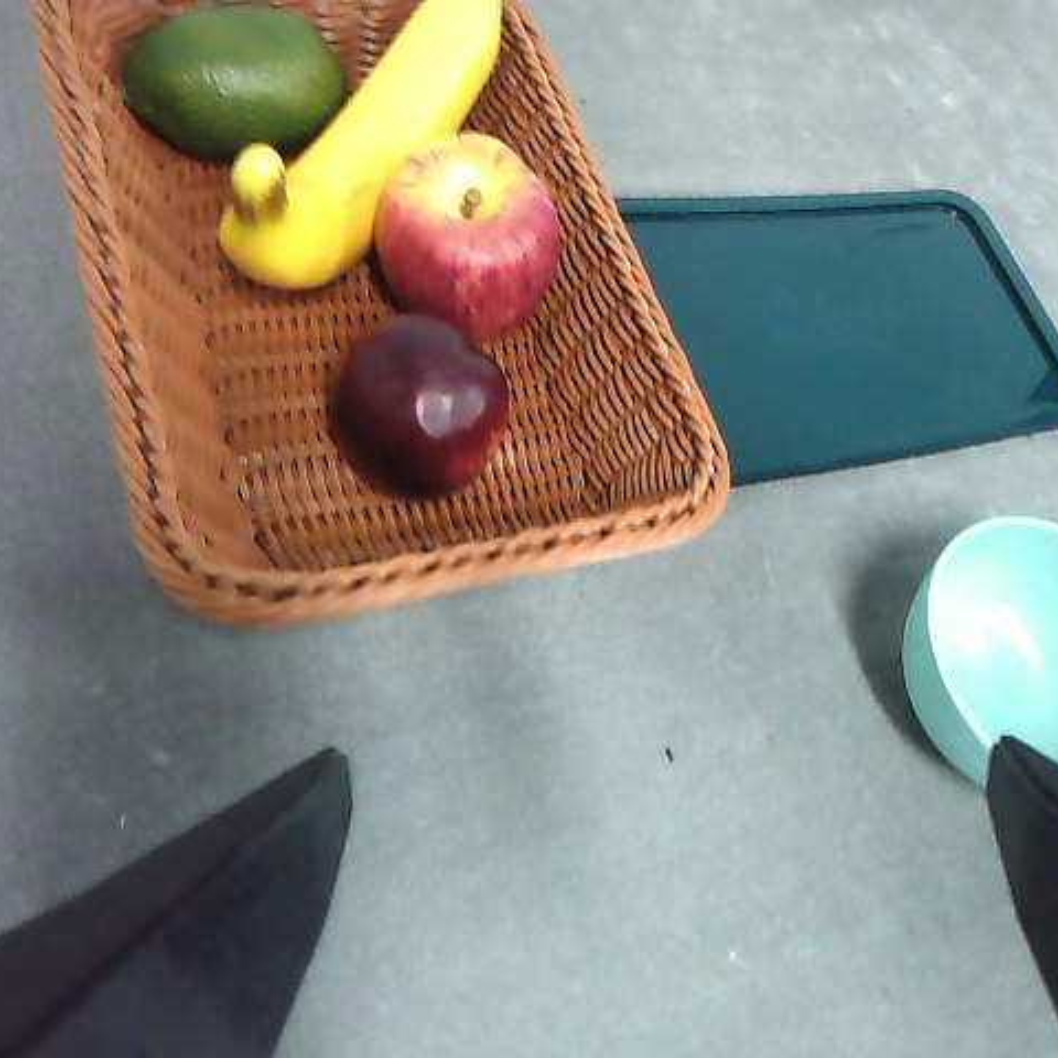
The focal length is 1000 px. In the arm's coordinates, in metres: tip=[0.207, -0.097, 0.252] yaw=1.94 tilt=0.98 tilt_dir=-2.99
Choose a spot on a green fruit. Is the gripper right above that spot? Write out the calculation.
Green fruit: pixel (223, 78)
Where the gripper would land: (451, 1030)
Gap right in the picture ~ -0.133 m
Gap up in the picture ~ 0.313 m
Picture right, in the arm's axes = (cos(yaw), sin(yaw)) = (cos(1.94), sin(1.94)) = (-0.361, 0.933)
Picture up, in the arm's axes = (-sin(yaw), cos(yaw)) = (-0.933, -0.361)
Move = gap right * picture right + gap up * picture up = -0.133 * (-0.361, 0.933) + 0.313 * (-0.933, -0.361) = (-0.244, -0.237) m
Goal = tip + move = (0.207, -0.097) + (-0.244, -0.237) = (-0.037, -0.334) m
Distance to move = sqrt((-0.244)**2 + (-0.237)**2) = 0.340 m
Lined up (within 0.02 m)? 0.340 >= 0.02, so no
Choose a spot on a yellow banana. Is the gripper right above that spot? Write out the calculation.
Yellow banana: pixel (296, 225)
Where the gripper would land: (451, 1030)
Gap right in the picture ~ -0.091 m
Gap up in the picture ~ 0.235 m
Picture right, in the arm's axes = (cos(yaw), sin(yaw)) = (cos(1.94), sin(1.94)) = (-0.361, 0.933)
Picture up, in the arm's axes = (-sin(yaw), cos(yaw)) = (-0.933, -0.361)
Move = gap right * picture right + gap up * picture up = -0.091 * (-0.361, 0.933) + 0.235 * (-0.933, -0.361) = (-0.186, -0.170) m
Goal = tip + move = (0.207, -0.097) + (-0.186, -0.170) = (0.021, -0.267) m
Distance to move = sqrt((-0.186)**2 + (-0.170)**2) = 0.252 m
Lined up (within 0.02 m)? 0.252 >= 0.02, so no
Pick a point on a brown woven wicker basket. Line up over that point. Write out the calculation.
Brown woven wicker basket: pixel (256, 527)
Where the gripper would land: (451, 1030)
Gap right in the picture ~ -0.089 m
Gap up in the picture ~ 0.153 m
Picture right, in the arm's axes = (cos(yaw), sin(yaw)) = (cos(1.94), sin(1.94)) = (-0.361, 0.933)
Picture up, in the arm's axes = (-sin(yaw), cos(yaw)) = (-0.933, -0.361)
Move = gap right * picture right + gap up * picture up = -0.089 * (-0.361, 0.933) + 0.153 * (-0.933, -0.361) = (-0.111, -0.138) m
Goal = tip + move = (0.207, -0.097) + (-0.111, -0.138) = (0.096, -0.235) m
Distance to move = sqrt((-0.111)**2 + (-0.138)**2) = 0.177 m
Lined up already (within 0.02 m)? 0.177 >= 0.02, so no
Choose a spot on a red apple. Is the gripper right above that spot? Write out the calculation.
Red apple: pixel (468, 221)
Where the gripper would land: (451, 1030)
Gap right in the picture ~ -0.035 m
Gap up in the picture ~ 0.255 m
Picture right, in the arm's axes = (cos(yaw), sin(yaw)) = (cos(1.94), sin(1.94)) = (-0.361, 0.933)
Picture up, in the arm's axes = (-sin(yaw), cos(yaw)) = (-0.933, -0.361)
Move = gap right * picture right + gap up * picture up = -0.035 * (-0.361, 0.933) + 0.255 * (-0.933, -0.361) = (-0.225, -0.125) m
Goal = tip + move = (0.207, -0.097) + (-0.225, -0.125) = (-0.018, -0.222) m
Distance to move = sqrt((-0.225)**2 + (-0.125)**2) = 0.257 m
Lined up (within 0.02 m)? 0.257 >= 0.02, so no
